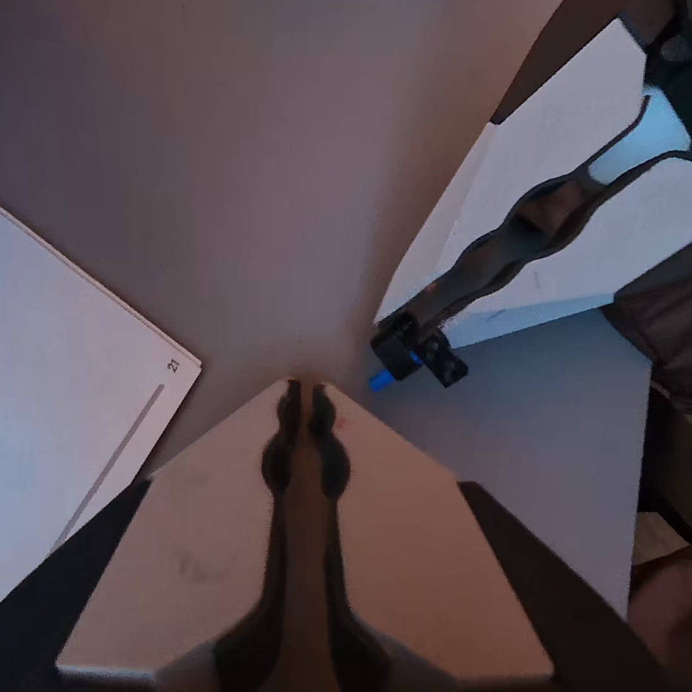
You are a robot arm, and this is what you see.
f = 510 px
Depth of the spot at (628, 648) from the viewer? 6.4 centimetres.
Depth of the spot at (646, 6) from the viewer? 16.4 centimetres.
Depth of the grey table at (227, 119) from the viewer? 16.7 centimetres.
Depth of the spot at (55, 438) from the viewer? 10.7 centimetres.
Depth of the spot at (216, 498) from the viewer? 8.6 centimetres.
